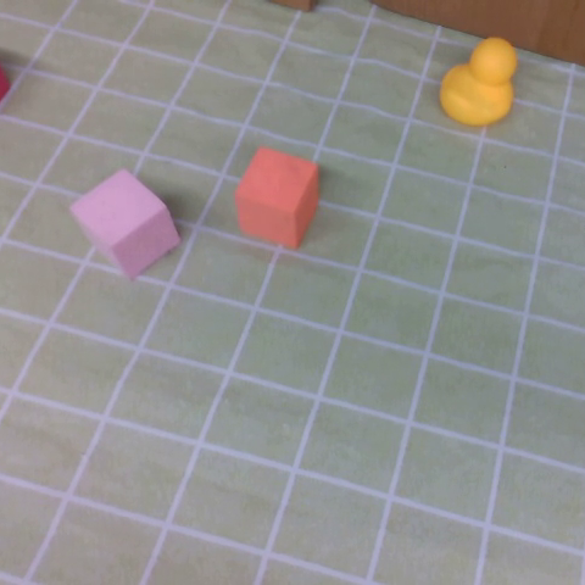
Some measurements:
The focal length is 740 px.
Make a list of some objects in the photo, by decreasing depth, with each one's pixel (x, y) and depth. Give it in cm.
- yellow rubber duck: [479, 92]; 46.1 cm
- red object: [277, 195]; 39.4 cm
- pink cube: [121, 217]; 37.7 cm

